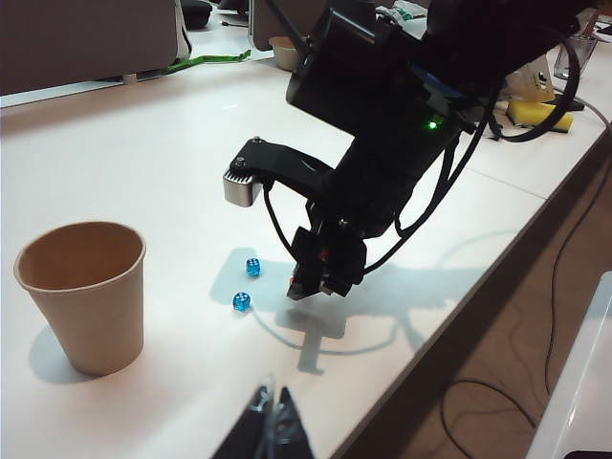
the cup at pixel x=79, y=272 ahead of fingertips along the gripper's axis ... 196 mm
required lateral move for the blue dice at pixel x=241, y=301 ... left
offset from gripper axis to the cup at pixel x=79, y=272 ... left: 162 mm and down: 100 mm
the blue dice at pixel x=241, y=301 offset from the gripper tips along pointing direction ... 235 mm
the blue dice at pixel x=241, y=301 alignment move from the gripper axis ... left: 56 mm and down: 158 mm
